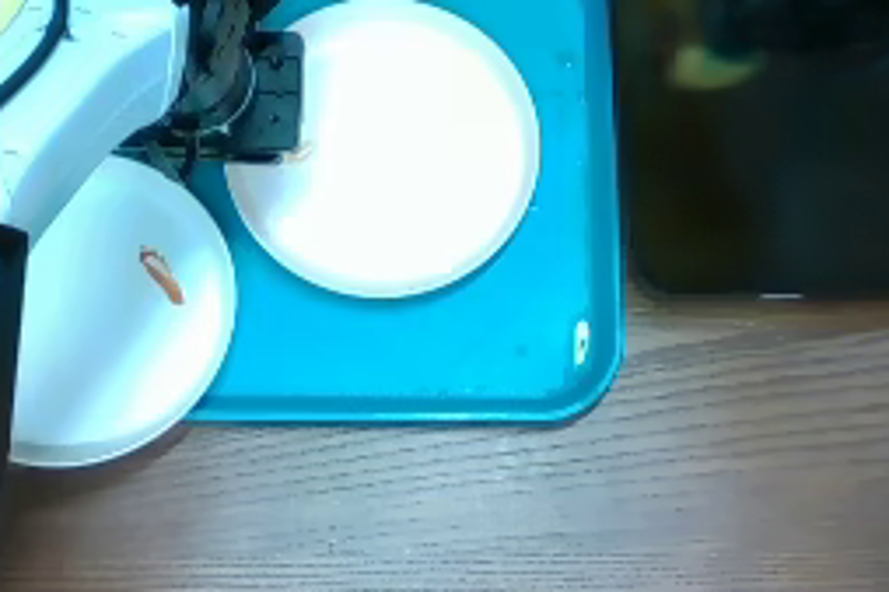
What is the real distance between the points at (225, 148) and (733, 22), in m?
0.267
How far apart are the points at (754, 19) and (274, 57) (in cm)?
25.1
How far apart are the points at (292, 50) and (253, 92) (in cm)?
3.1
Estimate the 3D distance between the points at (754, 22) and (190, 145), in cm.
29.2
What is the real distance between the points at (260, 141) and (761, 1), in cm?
26.3
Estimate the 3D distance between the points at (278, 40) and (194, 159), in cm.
7.7
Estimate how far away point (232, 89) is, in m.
0.784
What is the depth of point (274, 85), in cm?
83.6
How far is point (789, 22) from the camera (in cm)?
72.9
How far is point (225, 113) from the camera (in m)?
0.798
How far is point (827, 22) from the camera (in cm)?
72.7
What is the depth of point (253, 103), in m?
0.835
